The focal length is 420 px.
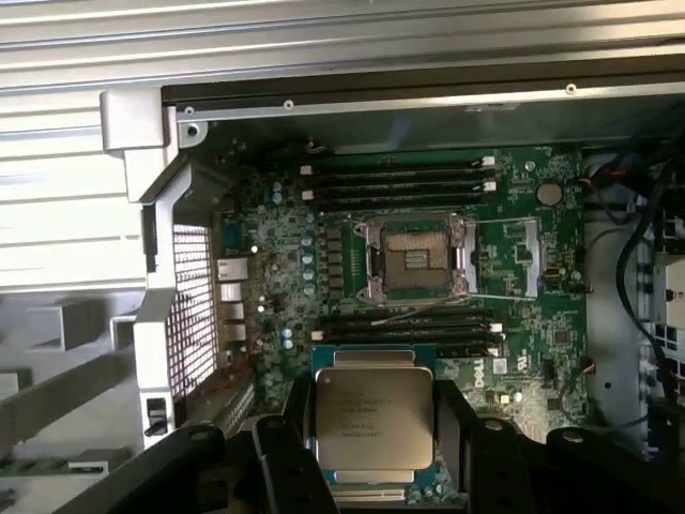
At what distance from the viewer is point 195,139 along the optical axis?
21.2 centimetres

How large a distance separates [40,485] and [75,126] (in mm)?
335

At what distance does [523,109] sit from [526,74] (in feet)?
0.181

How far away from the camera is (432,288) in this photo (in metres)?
0.356

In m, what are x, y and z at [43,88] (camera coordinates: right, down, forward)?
(-0.275, -0.160, 0.384)

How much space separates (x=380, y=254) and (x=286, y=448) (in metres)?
0.272

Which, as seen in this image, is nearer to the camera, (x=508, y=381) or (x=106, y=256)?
(x=508, y=381)

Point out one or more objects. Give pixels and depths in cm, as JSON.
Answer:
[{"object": "cpu", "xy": [374, 423], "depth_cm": 13.6}]

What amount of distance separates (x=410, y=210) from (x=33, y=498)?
43.7 cm

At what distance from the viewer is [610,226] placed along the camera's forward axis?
367mm

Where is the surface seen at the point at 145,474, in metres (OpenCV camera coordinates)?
(-0.039, 0.042, 0.082)

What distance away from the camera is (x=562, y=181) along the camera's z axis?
0.353m

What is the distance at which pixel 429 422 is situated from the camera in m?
0.135

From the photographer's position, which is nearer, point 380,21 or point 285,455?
point 285,455

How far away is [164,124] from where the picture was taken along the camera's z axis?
0.211 metres

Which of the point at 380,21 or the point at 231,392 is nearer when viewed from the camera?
the point at 231,392

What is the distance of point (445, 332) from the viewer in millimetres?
357

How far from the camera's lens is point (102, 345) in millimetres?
384
